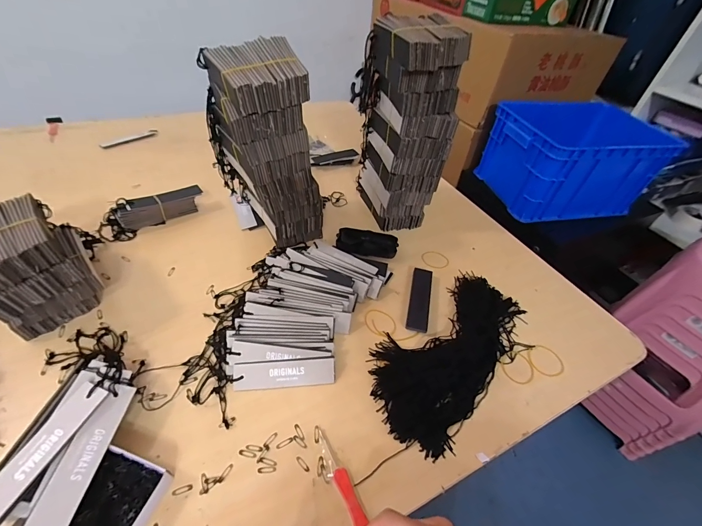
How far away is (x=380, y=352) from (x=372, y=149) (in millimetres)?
380

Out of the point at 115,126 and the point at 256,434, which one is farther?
the point at 115,126

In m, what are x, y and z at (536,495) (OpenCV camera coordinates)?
(0.533, 0.667, 0.928)

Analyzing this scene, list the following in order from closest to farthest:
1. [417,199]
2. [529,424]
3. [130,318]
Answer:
[529,424] → [130,318] → [417,199]

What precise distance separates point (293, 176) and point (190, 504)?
40.7 cm

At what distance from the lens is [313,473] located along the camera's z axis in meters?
0.350

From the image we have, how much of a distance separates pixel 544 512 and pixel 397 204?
972 millimetres

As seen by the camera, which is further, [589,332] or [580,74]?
[580,74]

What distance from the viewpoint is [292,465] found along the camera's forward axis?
0.353 meters

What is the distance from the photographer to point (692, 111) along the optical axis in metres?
1.138

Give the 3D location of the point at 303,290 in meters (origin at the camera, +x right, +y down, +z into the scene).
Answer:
(-0.071, 0.042, 0.488)

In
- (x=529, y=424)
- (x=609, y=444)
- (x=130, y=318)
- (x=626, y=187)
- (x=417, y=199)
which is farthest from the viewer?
(x=609, y=444)

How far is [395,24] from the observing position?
0.454 meters

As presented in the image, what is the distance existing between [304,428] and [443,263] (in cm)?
36.7

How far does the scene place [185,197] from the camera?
0.617m

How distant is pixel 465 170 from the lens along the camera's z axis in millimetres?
1092

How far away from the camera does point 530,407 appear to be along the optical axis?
417mm

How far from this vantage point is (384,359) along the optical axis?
44.6 centimetres

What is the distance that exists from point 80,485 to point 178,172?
603 mm

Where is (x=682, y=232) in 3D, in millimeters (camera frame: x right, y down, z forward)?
(1113, -103, 1085)

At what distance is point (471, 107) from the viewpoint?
41.07 inches

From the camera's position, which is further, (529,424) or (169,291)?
(169,291)

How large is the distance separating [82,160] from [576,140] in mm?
1527
